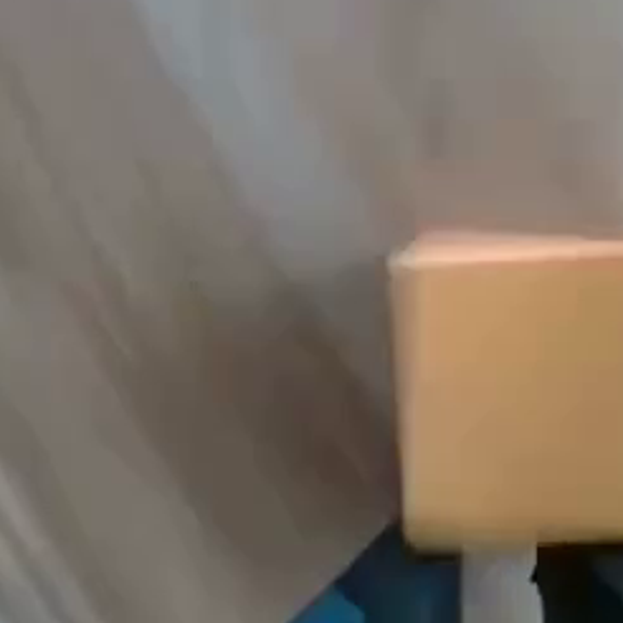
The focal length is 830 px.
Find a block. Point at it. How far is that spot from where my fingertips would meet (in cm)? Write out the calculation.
Where the fingertips would meet: pixel (512, 514), depth ≈ 10.9 cm
Block: pixel (553, 325), depth ≈ 8.4 cm
Forward = object depth - fingertip depth = 8.4 - 10.9 = -2.5 cm
Right of the fingertips ≈ 0.2 cm
Down from the fingertips ≈ -2.3 cm
Straight-line distance = √(forward² + right² + down²) = √((-2.5)² + 0.2² + (-2.3)²) = 3.4 cm
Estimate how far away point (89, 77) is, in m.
0.10
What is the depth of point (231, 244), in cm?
10.8
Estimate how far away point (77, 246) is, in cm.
10.8
